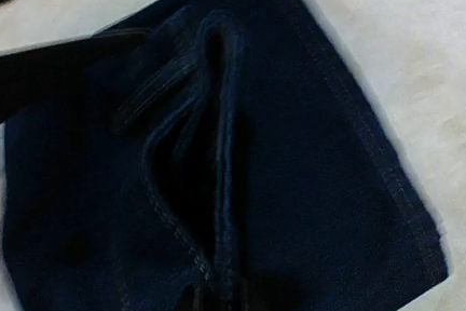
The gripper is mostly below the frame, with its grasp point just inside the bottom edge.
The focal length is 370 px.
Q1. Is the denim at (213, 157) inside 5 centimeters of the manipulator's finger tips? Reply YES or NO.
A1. NO.

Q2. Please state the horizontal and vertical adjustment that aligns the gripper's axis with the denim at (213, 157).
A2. 0.3 centimeters left and 2.6 centimeters down.

